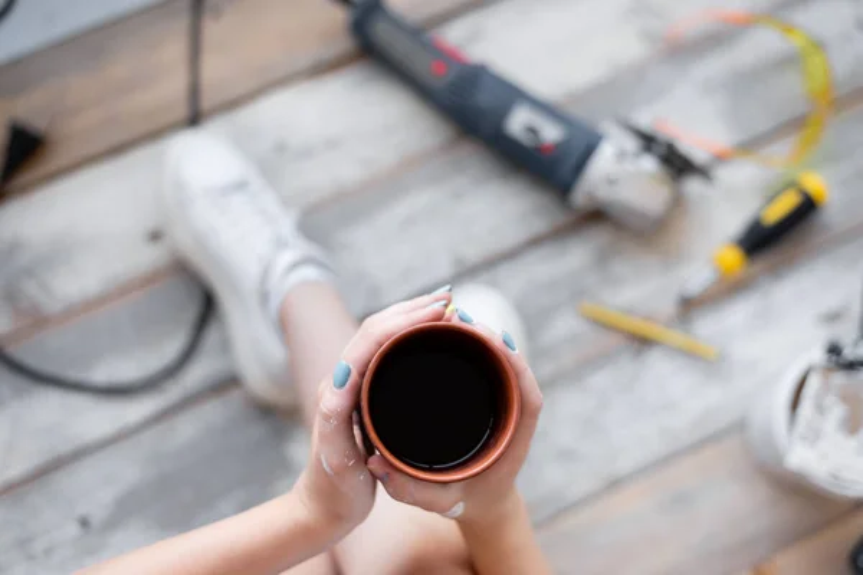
distance from camera to the screwdriver at (763, 232), in mm?
=> Roughly 982mm.
What's the spatial distance between the spot at (157, 378) and the terracotta mug at (439, 403), in mm?
=> Roughly 409mm.
does the camera sit more than 500mm from the white sneaker at (238, 252)
=> Yes.
